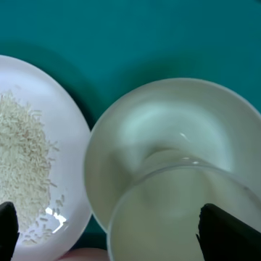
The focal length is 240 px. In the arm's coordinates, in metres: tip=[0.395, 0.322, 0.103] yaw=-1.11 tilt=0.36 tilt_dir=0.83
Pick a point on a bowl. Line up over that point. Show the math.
Bowl: at (182, 130)
Spot straight below the gripper: (123, 163)
Offset right in the image ≈ 0.044 m
Offset up in the image ≈ 0.025 m
Image right, in the arm's axes = (cos(yaw), sin(yaw)) = (cos(-1.11), sin(-1.11)) = (0.445, -0.896)
Image up, in the arm's axes = (-sin(yaw), cos(yaw)) = (0.896, 0.445)
Move = offset right × image right + offset up × image up = 0.044 × (0.445, -0.896) + 0.025 × (0.896, 0.445) = (0.042, -0.028) m
Goal = tip + move = (0.395, 0.322) + (0.042, -0.028) = (0.437, 0.294) m
Distance to move = √(0.042² + (-0.028)²) = 0.050 m
Lined up to begin with (within 0.02 m)? 0.050 ≥ 0.02, so no
